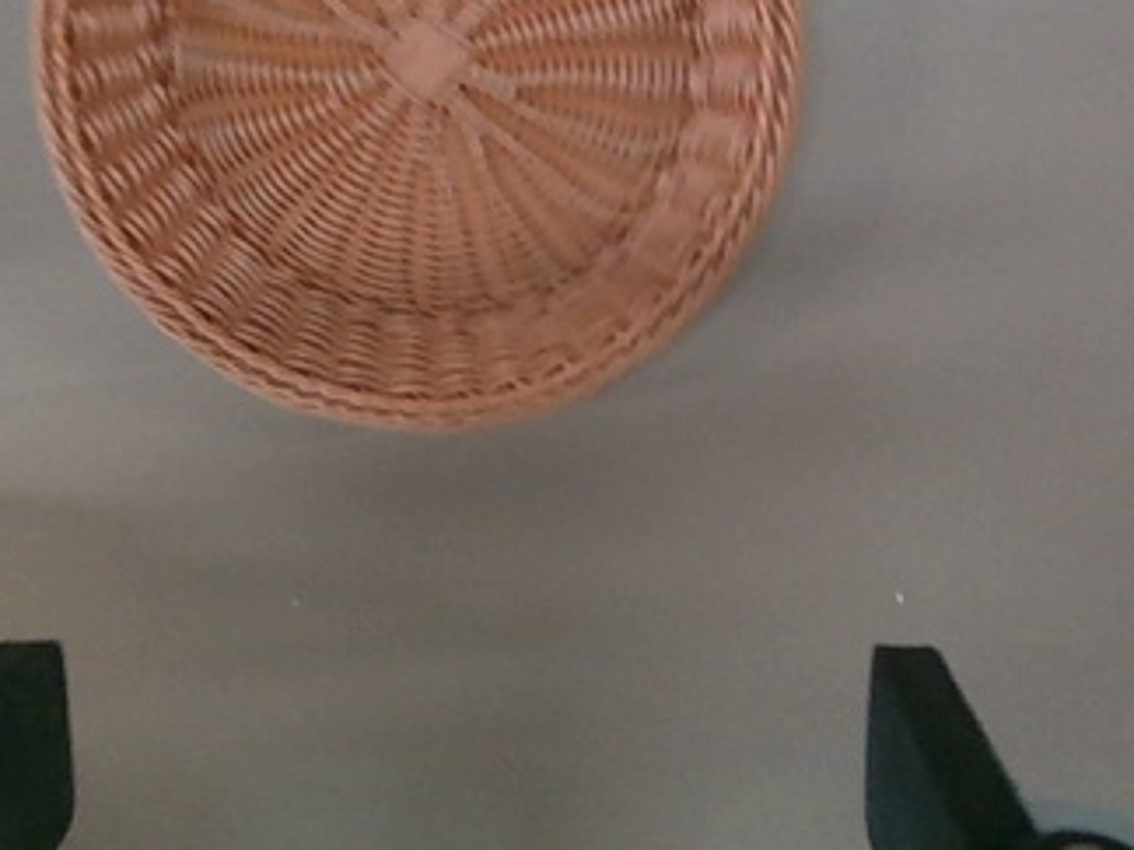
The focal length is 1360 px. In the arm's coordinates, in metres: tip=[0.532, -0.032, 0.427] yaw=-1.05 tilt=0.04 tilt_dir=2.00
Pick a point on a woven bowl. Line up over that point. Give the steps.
Woven bowl: pixel (418, 54)
Going straight down, the gripper lands at: (584, 198)
Gap right in the picture ≈ -0.066 m
Gap up in the picture ≈ 0.061 m
Picture right, in the arm's axes = (cos(yaw), sin(yaw)) = (cos(-1.05), sin(-1.05)) = (0.498, -0.867)
Picture up, in the arm's axes = (-sin(yaw), cos(yaw)) = (0.867, 0.498)
Move = gap right * picture right + gap up * picture up = -0.066 * (0.498, -0.867) + 0.061 * (0.867, 0.498) = (0.020, 0.088) m
Target = tip + move = (0.532, -0.032) + (0.020, 0.088) = (0.552, 0.056) m
Length of the move = sqrt(0.020^2 + 0.088^2) = 0.090 m
Already lined up (within 0.02 m)? 0.090 >= 0.02, so no
